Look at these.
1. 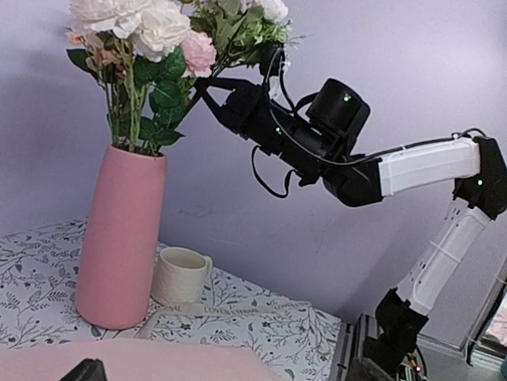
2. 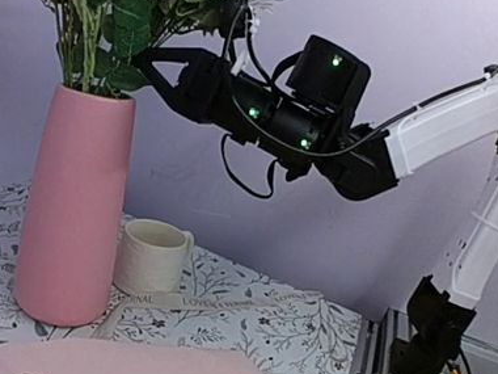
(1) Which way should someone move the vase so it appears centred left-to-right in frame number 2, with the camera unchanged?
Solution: right
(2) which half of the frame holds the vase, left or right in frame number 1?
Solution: left
